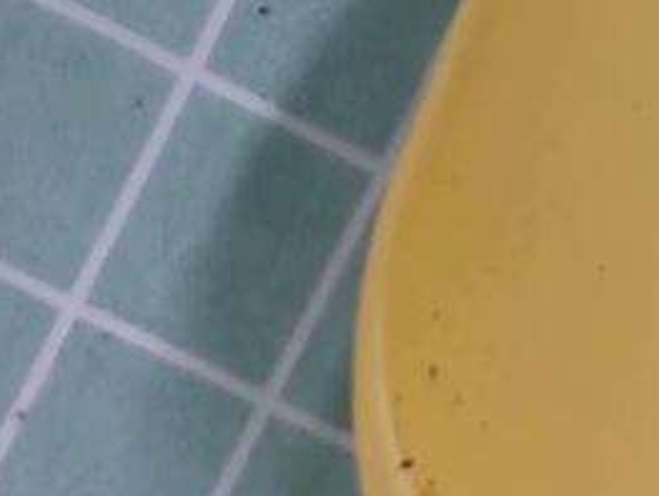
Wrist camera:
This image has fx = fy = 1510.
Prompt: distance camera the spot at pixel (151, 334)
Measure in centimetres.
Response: 33.1 cm

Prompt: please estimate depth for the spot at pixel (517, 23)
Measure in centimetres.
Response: 31.4 cm

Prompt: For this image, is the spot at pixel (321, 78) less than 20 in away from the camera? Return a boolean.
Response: true

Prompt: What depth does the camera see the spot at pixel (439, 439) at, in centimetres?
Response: 31.3 cm

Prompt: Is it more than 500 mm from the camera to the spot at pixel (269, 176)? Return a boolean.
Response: false

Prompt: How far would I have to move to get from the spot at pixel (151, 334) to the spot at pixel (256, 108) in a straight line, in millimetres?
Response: 54 mm

